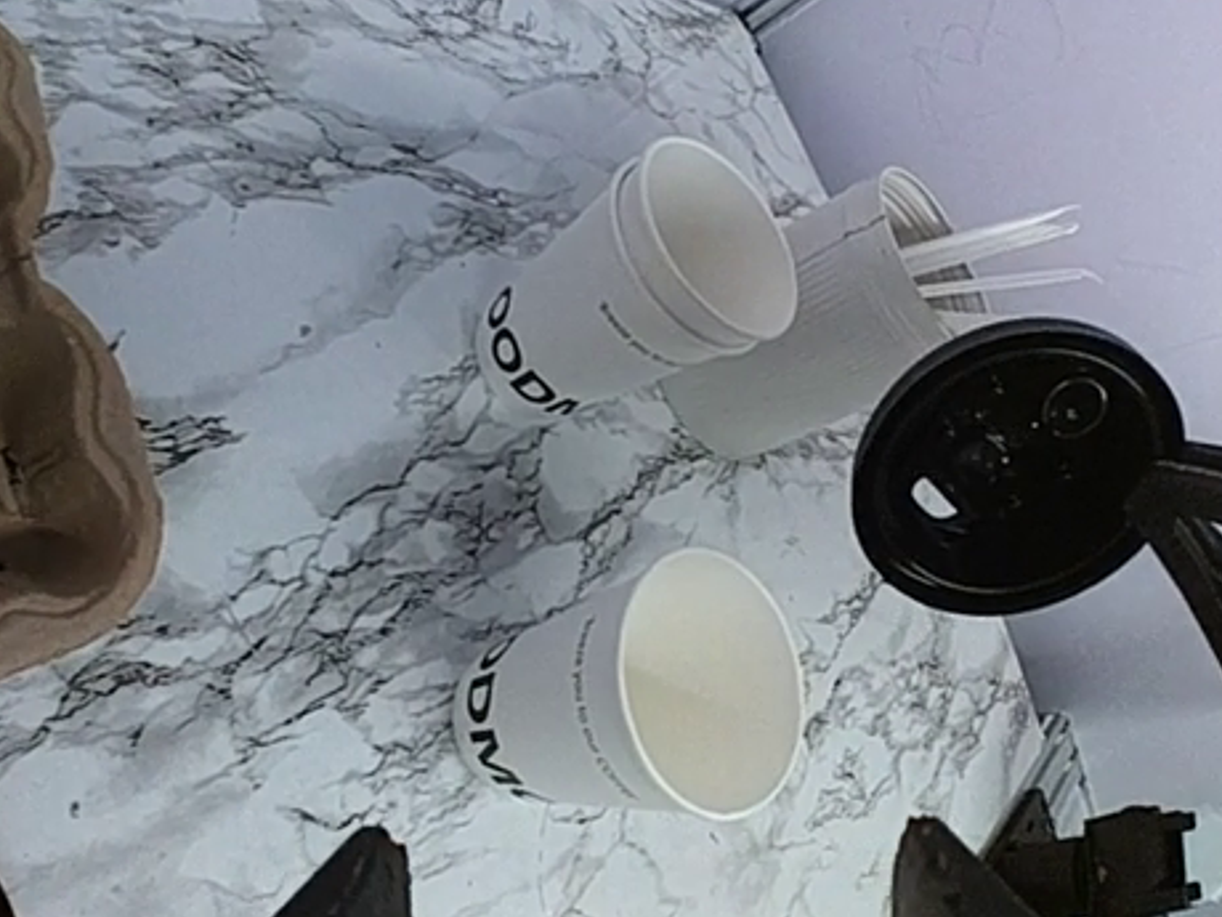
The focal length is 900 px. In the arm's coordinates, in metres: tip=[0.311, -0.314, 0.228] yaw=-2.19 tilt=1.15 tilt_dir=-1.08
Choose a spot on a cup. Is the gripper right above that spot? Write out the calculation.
Cup: at (561, 705)
Going straight down, the gripper lands at: (156, 836)
Error right in the image ≈ 0.099 m
Error up in the image ≈ 0.052 m
Image right, in the arm's axes = (cos(yaw), sin(yaw)) = (cos(-2.19), sin(-2.19)) = (-0.580, -0.814)
Image up, in the arm's axes = (-sin(yaw), cos(yaw)) = (0.814, -0.580)
Move = error right * image right + error up * image up = 0.099 * (-0.580, -0.814) + 0.052 * (0.814, -0.580) = (-0.015, -0.111) m
Target = tip + move = (0.311, -0.314) + (-0.015, -0.111) = (0.296, -0.425) m
Length of the move = sqrt((-0.015)^2 + (-0.111)^2) = 0.112 m
Lined up (within 0.02 m)? 0.112 >= 0.02, so no
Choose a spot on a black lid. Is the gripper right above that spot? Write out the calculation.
Black lid: at (1005, 453)
Going straight down, the gripper lands at: (156, 836)
Error right in the image ≈ 0.133 m
Error up in the image ≈ 0.098 m
Image right, in the arm's axes = (cos(yaw), sin(yaw)) = (cos(-2.19), sin(-2.19)) = (-0.580, -0.814)
Image up, in the arm's axes = (-sin(yaw), cos(yaw)) = (0.814, -0.580)
Move = error right * image right + error up * image up = 0.133 * (-0.580, -0.814) + 0.098 * (0.814, -0.580) = (0.003, -0.165) m
Target = tip + move = (0.311, -0.314) + (0.003, -0.165) = (0.314, -0.479) m
Length of the move = sqrt(0.003^2 + (-0.165)^2) = 0.165 m
Lined up (within 0.02 m)? 0.165 >= 0.02, so no
